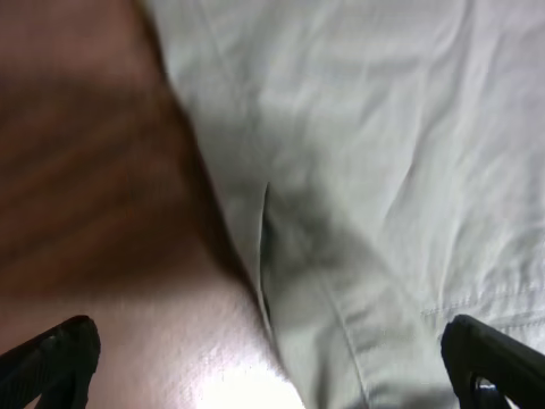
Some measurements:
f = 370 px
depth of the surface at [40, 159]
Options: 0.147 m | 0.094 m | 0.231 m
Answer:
0.147 m
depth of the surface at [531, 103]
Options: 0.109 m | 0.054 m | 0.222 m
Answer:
0.222 m
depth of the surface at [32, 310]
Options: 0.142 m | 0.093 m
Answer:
0.142 m
